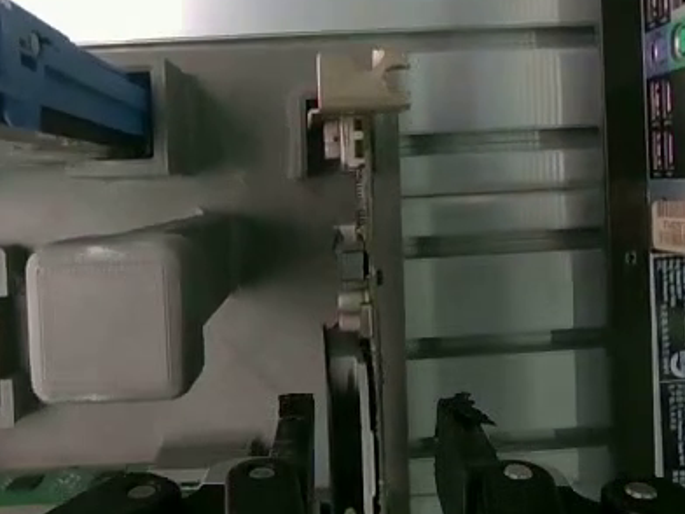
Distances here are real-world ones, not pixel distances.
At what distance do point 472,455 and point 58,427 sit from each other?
7.78 inches

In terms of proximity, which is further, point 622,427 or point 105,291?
point 622,427

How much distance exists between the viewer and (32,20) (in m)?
0.136

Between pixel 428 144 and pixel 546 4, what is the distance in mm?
71

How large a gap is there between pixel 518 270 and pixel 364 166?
113 millimetres

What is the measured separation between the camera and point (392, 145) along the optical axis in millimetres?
253

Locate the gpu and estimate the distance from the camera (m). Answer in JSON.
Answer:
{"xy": [366, 285], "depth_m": 0.190}

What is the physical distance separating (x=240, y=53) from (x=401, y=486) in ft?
0.584

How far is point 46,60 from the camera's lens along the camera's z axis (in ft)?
0.460

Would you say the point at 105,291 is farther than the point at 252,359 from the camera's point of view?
No

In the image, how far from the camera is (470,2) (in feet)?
0.852

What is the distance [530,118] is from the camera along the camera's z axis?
10.42 inches

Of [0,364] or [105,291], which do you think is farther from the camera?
[0,364]

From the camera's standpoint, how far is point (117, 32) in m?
0.258

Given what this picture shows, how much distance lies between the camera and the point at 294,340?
26.8 centimetres

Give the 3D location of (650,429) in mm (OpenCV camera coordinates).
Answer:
(116, 65, 262)

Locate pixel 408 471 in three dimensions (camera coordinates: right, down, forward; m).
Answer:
(0.026, 0.083, 0.273)

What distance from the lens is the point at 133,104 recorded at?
20.5cm
